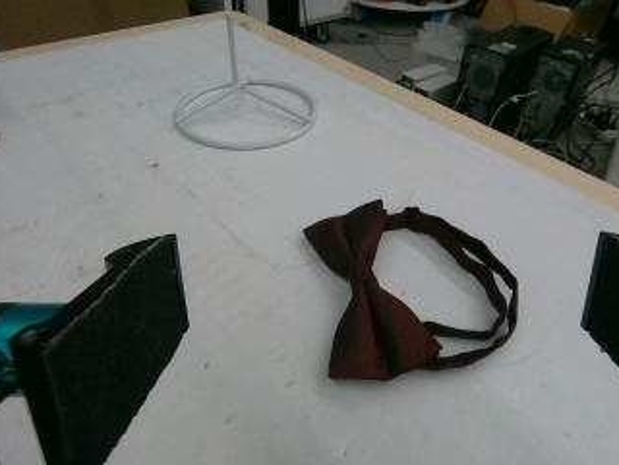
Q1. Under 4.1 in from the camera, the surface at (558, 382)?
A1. no

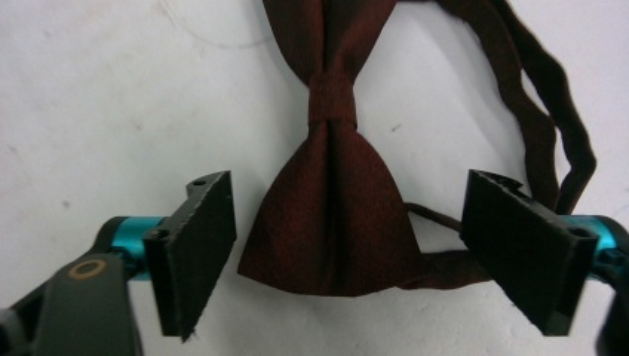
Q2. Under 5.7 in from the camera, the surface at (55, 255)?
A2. yes

